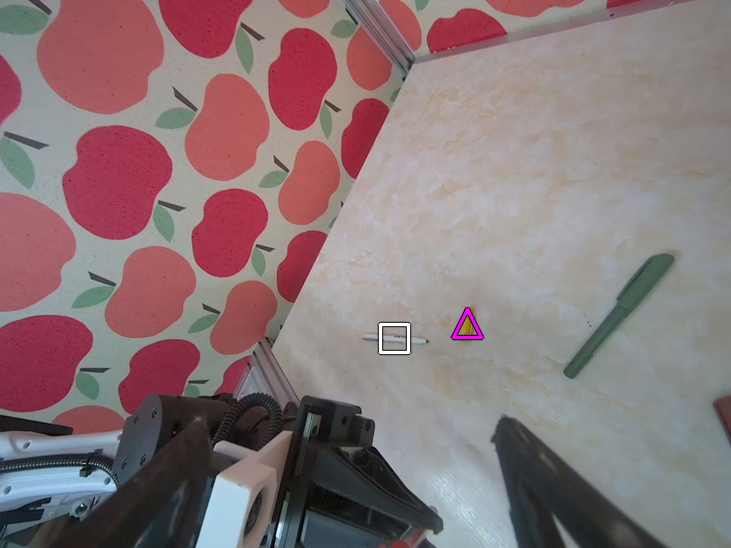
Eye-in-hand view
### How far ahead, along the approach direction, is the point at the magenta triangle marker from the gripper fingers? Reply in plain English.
Around 26.3 centimetres forward.

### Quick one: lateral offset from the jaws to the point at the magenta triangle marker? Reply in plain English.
It comes to 15.0 centimetres right.

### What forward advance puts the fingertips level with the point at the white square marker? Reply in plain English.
About 31.5 centimetres.

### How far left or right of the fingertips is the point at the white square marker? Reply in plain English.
It's 6.6 centimetres right.

